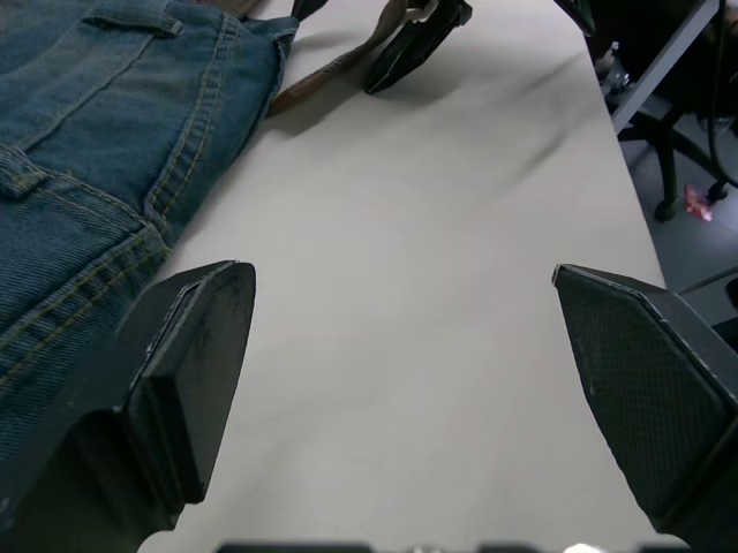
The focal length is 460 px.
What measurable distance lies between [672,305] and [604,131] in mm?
331

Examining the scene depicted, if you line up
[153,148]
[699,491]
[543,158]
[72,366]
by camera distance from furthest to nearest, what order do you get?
[543,158]
[153,148]
[72,366]
[699,491]

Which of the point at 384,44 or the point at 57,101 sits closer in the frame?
the point at 57,101

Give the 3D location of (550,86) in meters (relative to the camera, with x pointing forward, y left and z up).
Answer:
(0.378, -0.154, 0.158)

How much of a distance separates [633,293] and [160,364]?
73 millimetres

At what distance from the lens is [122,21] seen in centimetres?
28.5

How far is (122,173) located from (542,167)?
250mm

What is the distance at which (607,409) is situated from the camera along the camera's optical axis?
0.262ft

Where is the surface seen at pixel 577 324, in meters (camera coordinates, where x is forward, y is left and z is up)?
(0.092, -0.042, -0.010)

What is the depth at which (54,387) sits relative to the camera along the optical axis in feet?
0.47

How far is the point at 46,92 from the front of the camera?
0.741ft

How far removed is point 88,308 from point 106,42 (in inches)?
7.82

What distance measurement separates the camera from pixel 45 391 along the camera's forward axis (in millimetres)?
142

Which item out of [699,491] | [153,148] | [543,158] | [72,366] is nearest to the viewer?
[699,491]

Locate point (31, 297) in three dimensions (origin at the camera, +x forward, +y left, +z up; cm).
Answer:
(14.6, 10.9, -0.7)

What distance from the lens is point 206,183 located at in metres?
0.22

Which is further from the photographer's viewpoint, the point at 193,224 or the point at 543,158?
the point at 543,158

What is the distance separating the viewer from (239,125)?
0.25m

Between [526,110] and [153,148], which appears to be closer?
[153,148]

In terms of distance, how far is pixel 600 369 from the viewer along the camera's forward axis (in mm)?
83

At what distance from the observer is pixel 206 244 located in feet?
0.70

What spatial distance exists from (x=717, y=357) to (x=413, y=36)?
298 millimetres

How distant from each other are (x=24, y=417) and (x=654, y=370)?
0.539 feet
